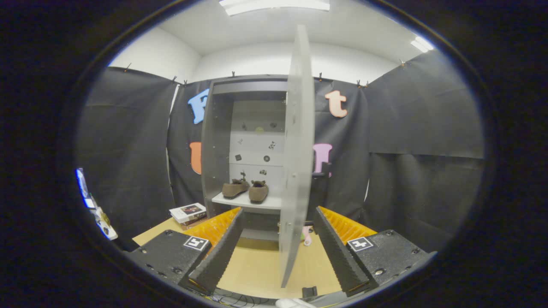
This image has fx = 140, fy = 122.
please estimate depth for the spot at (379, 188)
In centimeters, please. I'd estimate 87.4 centimeters.
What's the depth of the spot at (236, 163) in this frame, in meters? Its depth is about 0.814 meters.
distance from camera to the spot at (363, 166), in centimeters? Looks like 104.3 centimeters.
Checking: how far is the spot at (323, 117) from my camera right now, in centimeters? Close to 105.2 centimeters.
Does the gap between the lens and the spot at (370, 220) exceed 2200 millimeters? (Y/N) N
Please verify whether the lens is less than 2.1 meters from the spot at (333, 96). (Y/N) Y
